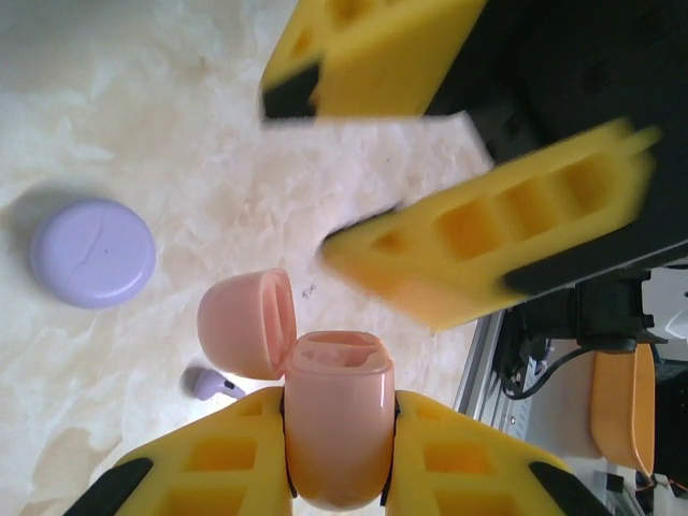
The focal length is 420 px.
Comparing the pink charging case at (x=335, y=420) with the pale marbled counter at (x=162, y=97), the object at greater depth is the pale marbled counter.
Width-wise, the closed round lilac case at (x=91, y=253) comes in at 4.7 cm.
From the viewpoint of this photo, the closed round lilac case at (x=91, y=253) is 17.7 cm away.
